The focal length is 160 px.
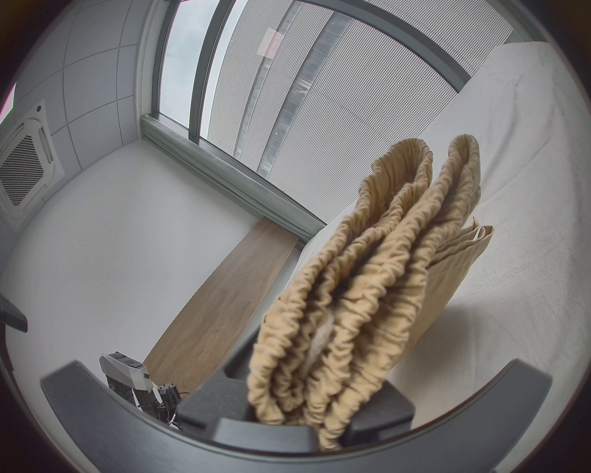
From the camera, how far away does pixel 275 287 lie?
1.167 m

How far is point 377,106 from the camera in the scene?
26.08 inches

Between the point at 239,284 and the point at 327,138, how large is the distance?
1.127 m

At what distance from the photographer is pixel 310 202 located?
127.0 centimetres

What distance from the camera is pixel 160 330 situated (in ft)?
2.355

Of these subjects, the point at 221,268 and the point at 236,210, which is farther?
the point at 236,210

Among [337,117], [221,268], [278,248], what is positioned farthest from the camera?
[278,248]

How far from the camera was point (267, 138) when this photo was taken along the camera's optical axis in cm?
106.8

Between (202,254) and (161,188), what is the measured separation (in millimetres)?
786

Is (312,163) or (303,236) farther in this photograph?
(303,236)

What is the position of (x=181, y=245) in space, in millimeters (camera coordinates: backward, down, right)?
(-1040, 57, -848)

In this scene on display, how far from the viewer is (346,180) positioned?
102.6cm

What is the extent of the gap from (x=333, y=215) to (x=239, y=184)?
2.641 feet

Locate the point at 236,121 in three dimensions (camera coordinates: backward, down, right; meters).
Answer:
(-1.048, -0.929, -0.462)

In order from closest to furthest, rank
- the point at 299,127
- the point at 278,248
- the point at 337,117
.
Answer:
the point at 337,117, the point at 299,127, the point at 278,248

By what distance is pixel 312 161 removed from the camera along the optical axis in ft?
3.436

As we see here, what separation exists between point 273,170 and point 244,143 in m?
0.340

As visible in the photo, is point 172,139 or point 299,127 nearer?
point 299,127

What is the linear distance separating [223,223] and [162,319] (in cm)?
85.0

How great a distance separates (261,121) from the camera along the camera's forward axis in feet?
3.246

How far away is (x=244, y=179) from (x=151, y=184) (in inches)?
36.30

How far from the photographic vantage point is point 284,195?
1.323 metres

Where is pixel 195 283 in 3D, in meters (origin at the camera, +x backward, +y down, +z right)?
(-0.963, 0.313, -0.676)
